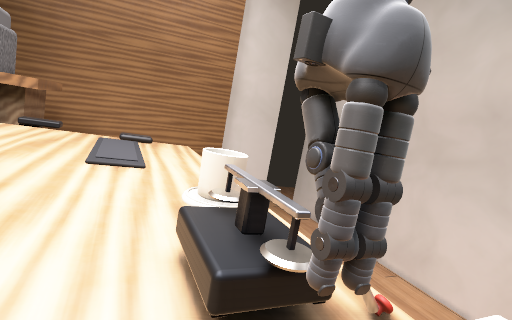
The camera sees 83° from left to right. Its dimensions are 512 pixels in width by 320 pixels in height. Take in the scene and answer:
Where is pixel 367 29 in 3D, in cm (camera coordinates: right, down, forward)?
(7.0, -8.1, 18.2)

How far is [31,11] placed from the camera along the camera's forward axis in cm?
199.7

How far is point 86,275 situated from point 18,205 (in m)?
0.234

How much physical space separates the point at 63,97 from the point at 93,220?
216.8 centimetres

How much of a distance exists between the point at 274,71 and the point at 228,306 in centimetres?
289.5

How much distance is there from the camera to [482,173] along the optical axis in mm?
1753

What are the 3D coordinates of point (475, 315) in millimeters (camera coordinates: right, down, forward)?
(1285, 911, 1709)

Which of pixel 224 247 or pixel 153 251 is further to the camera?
pixel 153 251

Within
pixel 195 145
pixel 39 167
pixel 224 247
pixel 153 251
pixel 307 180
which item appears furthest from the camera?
pixel 307 180

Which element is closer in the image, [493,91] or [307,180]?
[493,91]

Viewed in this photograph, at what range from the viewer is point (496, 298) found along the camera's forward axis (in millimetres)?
1627

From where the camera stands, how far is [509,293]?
157.8cm

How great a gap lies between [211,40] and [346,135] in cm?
258.4

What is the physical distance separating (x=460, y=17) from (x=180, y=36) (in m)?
2.052

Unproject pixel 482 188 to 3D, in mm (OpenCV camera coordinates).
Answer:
(1354, 170, 1745)

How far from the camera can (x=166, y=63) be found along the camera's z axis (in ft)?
7.900

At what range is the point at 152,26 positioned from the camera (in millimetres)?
2314

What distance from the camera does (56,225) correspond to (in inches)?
15.75

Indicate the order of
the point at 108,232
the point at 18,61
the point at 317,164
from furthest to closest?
the point at 18,61 → the point at 108,232 → the point at 317,164

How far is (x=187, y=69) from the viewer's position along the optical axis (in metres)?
2.485

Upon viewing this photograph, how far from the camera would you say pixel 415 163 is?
215.1cm

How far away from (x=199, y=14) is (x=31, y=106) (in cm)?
146.7

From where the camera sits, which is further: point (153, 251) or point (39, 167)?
point (39, 167)
